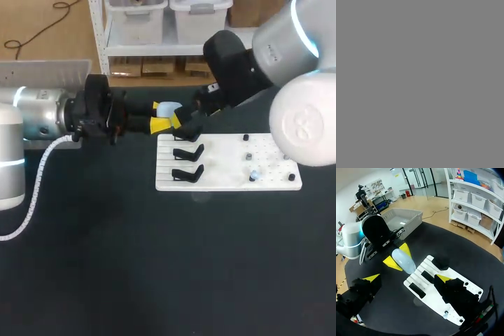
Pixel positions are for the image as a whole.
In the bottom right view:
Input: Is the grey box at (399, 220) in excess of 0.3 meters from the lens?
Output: yep
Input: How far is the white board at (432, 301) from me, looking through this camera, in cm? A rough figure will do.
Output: I'd estimate 21 centimeters.
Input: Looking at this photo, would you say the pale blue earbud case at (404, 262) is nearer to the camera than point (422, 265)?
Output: yep
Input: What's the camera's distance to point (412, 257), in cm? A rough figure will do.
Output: Somewhere near 33 centimeters.
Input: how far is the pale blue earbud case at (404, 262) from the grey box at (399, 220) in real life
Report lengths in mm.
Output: Best guess: 501 millimeters.
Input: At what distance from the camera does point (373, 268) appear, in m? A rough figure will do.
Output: Depth: 0.32 meters.
